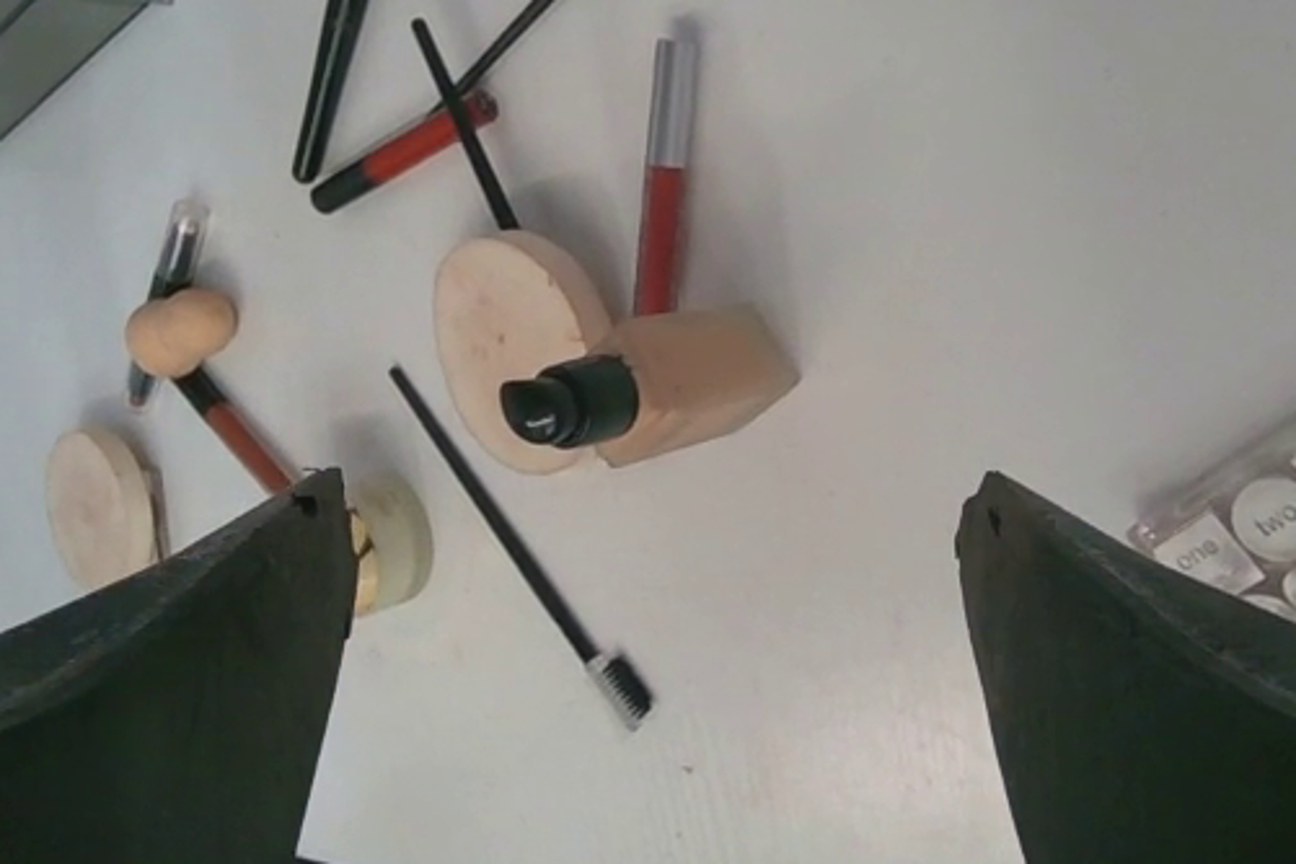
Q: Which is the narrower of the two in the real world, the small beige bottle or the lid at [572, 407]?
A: the lid
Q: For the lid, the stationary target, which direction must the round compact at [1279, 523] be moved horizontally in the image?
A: left
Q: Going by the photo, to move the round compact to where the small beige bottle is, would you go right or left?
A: left
